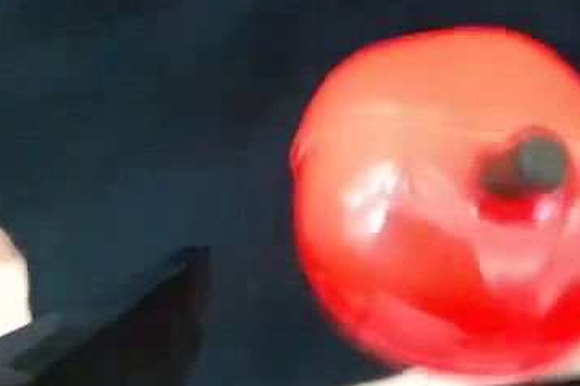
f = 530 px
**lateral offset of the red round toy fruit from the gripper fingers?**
right: 4 millimeters

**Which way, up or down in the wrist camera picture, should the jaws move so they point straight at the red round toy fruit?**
up

